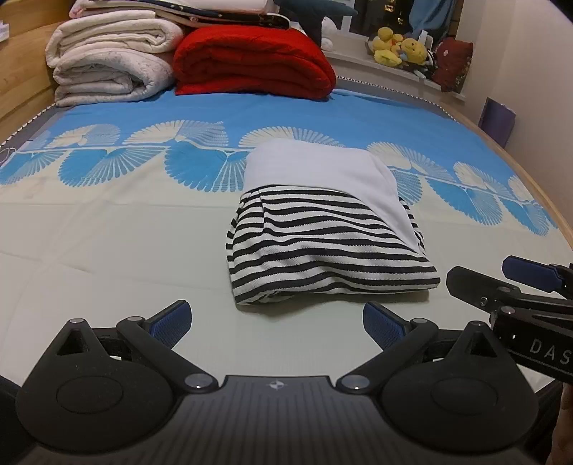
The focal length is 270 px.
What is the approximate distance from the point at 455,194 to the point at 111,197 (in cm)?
76.4

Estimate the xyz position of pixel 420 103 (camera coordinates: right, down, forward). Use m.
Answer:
(0.769, -0.744, 1.205)

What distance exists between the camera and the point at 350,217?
0.330 metres

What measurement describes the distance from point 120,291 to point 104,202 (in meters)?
0.201

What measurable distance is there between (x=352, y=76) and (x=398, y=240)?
1.316 m

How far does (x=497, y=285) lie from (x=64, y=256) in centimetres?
49.4

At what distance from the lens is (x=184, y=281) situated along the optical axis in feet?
1.051

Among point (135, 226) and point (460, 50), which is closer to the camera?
point (135, 226)

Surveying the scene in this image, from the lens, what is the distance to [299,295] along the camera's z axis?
0.326 metres

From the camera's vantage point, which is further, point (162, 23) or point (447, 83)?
point (447, 83)

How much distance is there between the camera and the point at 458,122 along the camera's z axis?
1132 millimetres

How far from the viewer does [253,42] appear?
69.7 cm

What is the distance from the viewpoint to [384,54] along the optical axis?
3.791 ft

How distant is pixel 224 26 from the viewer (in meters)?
0.715

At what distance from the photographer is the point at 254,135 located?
24.52 inches

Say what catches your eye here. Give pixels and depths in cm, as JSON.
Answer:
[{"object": "bed sheet", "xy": [107, 243], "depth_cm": 34.1}, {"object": "small garment", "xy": [322, 229], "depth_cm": 30.8}]

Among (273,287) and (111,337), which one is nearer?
(111,337)

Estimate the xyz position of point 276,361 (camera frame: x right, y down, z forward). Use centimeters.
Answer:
(-0.5, 13.2, 26.6)
